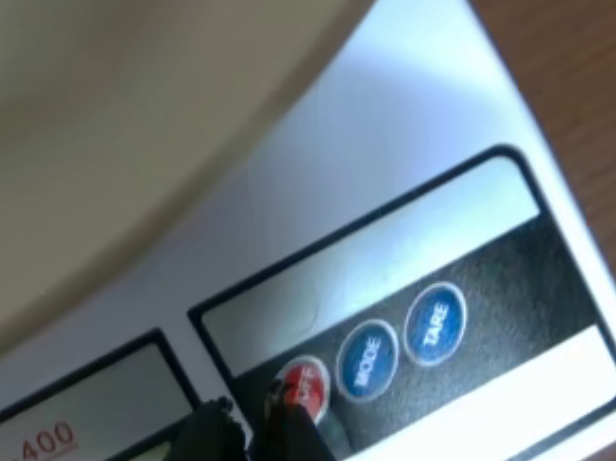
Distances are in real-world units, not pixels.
<question>Can you measure the spot at (70, 7) to the spot at (371, 443)? Use a full sentence.</question>
<answer>The 3D distance between the spot at (70, 7) and the spot at (371, 443) comes to 9.6 cm.</answer>
<question>Range to the spot at (551, 271)? Use a full sentence.</question>
<answer>The spot at (551, 271) appears at a camera distance of 13.2 cm.</answer>
<question>Camera-to-spot at (422, 170) range? Use a full sentence.</question>
<answer>The z-distance from the camera to the spot at (422, 170) is 12.8 cm.</answer>
<question>I want the depth gap: how far behind the spot at (75, 75) is the spot at (371, 443)? Use a full sentence.</question>
<answer>Subtracting the depth of the spot at (75, 75) from that of the spot at (371, 443) gives 2.1 cm.</answer>
